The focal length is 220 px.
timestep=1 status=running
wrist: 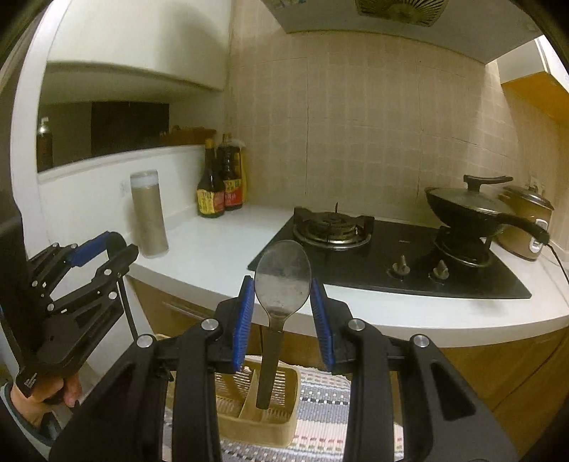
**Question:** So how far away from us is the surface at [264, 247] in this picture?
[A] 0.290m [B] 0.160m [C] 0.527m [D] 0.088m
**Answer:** C

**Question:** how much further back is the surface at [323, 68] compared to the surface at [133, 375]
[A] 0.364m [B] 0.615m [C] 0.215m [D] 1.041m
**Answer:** B

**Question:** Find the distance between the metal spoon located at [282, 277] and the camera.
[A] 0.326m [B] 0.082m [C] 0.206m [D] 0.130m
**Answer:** D

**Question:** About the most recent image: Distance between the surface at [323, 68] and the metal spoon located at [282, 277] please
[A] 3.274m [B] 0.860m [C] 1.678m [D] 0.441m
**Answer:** B

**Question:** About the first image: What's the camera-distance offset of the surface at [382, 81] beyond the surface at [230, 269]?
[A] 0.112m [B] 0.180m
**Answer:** B

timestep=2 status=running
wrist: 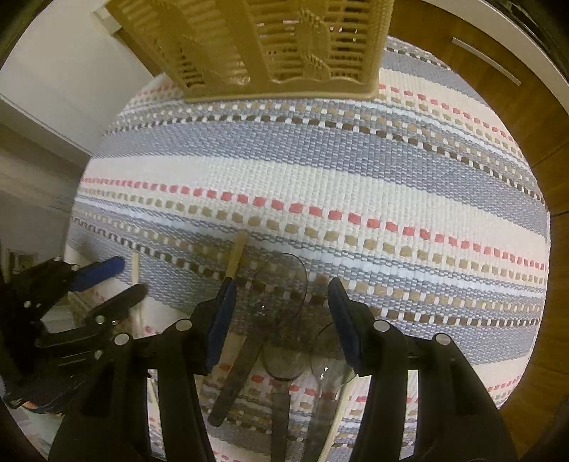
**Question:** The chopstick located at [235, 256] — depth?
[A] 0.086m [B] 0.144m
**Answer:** B

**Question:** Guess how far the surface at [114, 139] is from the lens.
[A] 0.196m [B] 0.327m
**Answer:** A

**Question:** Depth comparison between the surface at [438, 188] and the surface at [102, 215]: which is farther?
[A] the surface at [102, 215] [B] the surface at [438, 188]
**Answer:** A

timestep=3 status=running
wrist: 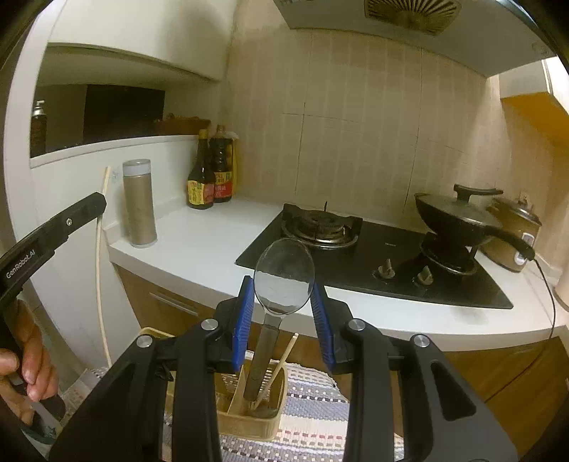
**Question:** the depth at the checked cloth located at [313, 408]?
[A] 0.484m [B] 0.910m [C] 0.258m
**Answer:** C

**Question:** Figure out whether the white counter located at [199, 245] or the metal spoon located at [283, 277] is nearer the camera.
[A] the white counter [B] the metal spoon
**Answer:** B

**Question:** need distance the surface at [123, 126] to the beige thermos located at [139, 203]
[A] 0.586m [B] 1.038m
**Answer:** A

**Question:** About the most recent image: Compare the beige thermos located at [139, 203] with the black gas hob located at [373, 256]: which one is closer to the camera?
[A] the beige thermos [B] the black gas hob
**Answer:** A

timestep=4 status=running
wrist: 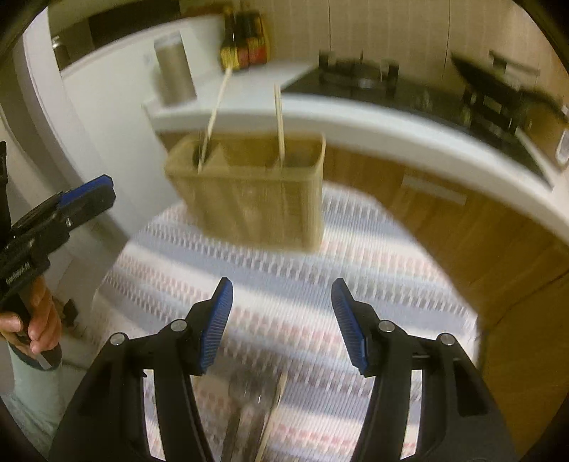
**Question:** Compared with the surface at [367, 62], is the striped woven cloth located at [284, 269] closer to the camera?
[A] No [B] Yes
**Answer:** B

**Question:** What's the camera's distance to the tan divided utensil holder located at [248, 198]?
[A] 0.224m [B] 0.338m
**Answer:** A

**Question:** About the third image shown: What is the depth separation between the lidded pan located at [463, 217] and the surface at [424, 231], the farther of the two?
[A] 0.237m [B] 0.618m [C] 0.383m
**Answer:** C

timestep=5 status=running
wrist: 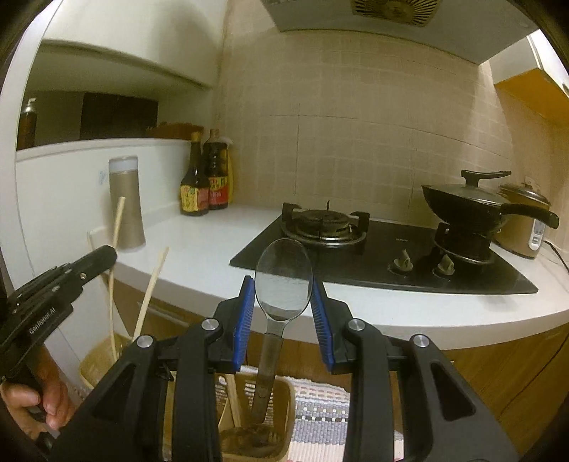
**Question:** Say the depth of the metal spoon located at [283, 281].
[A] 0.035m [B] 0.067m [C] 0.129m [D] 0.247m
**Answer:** C

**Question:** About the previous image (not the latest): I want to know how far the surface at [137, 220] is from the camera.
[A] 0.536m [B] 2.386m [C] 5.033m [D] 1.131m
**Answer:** A

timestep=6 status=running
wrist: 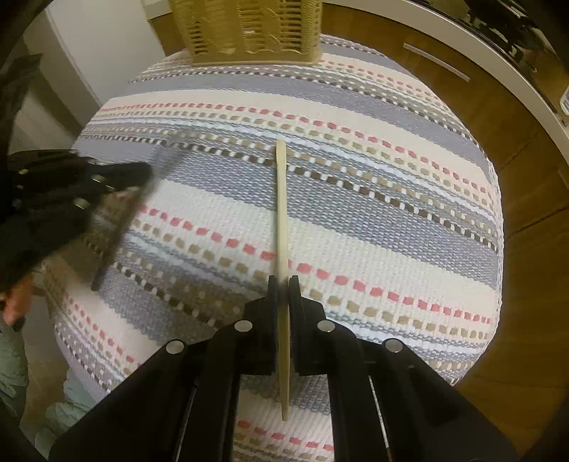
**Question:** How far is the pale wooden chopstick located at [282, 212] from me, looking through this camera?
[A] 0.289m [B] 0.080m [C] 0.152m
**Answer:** C

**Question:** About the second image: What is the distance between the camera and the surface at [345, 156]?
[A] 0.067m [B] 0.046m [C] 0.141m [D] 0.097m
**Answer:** C

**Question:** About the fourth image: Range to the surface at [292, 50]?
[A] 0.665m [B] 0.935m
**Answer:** A

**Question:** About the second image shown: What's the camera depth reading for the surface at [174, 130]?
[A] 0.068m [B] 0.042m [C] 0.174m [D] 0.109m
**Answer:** C

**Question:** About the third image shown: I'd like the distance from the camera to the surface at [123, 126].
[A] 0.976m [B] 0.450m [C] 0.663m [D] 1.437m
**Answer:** C

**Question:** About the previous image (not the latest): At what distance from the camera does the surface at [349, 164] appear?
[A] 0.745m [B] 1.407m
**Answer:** A

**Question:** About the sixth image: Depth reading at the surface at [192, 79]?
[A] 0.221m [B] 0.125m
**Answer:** A

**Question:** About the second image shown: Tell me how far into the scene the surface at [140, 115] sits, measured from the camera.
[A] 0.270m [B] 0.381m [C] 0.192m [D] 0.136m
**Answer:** C

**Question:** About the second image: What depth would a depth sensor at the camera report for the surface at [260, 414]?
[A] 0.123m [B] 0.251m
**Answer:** A

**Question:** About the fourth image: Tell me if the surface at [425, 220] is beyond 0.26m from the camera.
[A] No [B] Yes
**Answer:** B

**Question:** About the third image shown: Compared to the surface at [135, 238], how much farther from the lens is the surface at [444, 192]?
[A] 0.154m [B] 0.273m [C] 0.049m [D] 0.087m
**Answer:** B

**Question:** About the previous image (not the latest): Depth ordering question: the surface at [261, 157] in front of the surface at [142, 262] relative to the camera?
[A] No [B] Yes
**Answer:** A

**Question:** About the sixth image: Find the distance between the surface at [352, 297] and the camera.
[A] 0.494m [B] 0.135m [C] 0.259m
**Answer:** B

